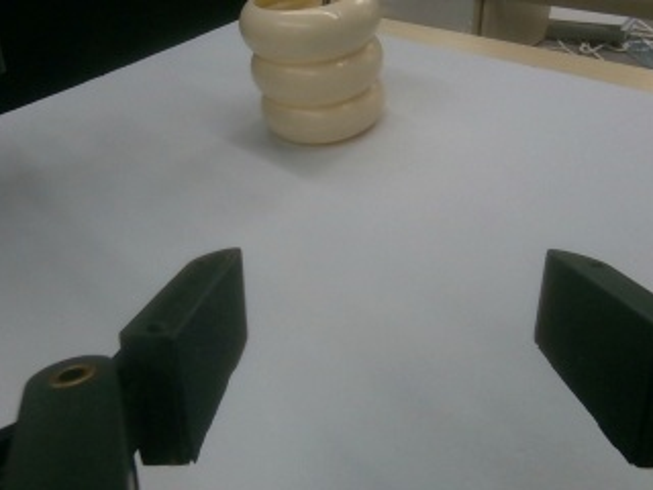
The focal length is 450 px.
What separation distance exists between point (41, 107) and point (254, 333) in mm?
398

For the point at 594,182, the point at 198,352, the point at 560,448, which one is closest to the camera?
the point at 198,352

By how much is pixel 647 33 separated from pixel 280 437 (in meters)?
2.550

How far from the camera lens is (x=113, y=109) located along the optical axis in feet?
1.462

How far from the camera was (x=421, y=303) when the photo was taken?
23.0 cm

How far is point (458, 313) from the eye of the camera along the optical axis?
0.222 meters

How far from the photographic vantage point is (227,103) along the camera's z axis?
428 mm

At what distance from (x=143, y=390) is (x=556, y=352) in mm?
80

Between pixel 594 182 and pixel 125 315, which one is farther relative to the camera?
pixel 594 182

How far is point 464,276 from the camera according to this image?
0.239m

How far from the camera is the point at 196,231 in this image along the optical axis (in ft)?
0.972

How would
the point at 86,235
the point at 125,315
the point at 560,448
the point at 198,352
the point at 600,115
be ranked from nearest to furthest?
1. the point at 198,352
2. the point at 560,448
3. the point at 125,315
4. the point at 86,235
5. the point at 600,115

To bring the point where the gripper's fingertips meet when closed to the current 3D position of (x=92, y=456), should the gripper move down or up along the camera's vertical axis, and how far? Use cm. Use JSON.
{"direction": "down", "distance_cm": 1.7}

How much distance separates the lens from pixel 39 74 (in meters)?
0.543

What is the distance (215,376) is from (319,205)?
0.225 m

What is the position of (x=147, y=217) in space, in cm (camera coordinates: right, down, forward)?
(-12.3, -1.9, 31.4)

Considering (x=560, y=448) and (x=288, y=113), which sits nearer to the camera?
(x=560, y=448)

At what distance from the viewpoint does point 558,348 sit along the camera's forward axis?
91 millimetres

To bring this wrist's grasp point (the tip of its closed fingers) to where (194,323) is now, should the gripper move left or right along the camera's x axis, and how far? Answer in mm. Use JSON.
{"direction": "left", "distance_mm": 36}

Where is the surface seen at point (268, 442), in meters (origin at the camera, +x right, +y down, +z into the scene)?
(-0.024, 0.083, 0.189)

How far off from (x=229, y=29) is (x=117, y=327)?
18.31 inches

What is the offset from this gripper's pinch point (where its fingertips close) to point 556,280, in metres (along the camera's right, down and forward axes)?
(0.034, 0.001, -0.021)

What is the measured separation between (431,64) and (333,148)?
0.559 feet

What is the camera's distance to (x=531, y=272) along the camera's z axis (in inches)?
9.22

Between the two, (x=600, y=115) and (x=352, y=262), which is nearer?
(x=352, y=262)

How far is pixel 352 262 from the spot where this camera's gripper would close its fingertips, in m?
0.146

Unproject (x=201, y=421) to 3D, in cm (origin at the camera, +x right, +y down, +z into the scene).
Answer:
(-2.1, 2.9, 7.4)
